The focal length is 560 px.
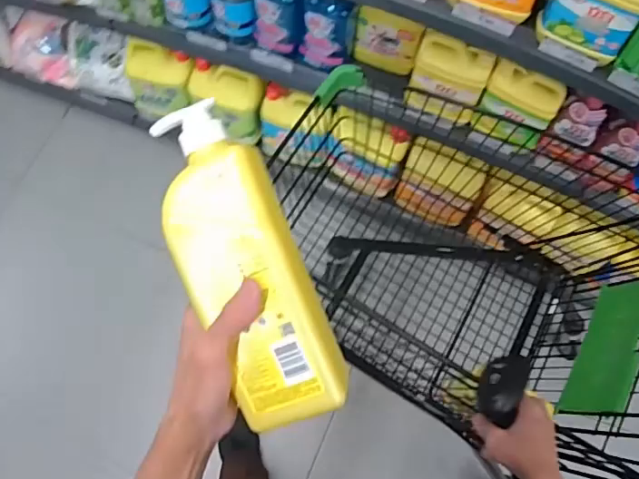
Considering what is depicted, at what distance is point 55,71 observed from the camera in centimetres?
160.2

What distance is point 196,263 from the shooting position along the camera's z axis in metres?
0.404

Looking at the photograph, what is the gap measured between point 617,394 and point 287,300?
67.5cm

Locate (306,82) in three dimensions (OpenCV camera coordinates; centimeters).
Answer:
(-3.1, -35.5, 123.7)

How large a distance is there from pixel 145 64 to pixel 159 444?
1.303 meters

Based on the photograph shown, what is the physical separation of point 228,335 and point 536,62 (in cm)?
81.3

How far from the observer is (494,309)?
1133 millimetres

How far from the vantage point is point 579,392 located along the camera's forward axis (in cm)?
85.1

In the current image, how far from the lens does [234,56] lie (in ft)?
4.116

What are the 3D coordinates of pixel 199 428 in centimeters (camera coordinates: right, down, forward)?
(-9.2, 14.3, 40.1)

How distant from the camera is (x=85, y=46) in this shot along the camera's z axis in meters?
1.526

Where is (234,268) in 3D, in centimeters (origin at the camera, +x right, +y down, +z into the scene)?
(-6.2, 2.1, 40.2)

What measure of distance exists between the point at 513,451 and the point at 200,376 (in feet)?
1.185

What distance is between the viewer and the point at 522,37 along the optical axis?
34.64 inches

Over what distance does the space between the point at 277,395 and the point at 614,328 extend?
0.709m

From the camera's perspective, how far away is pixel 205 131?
0.422 m

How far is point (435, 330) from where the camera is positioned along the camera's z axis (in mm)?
1092
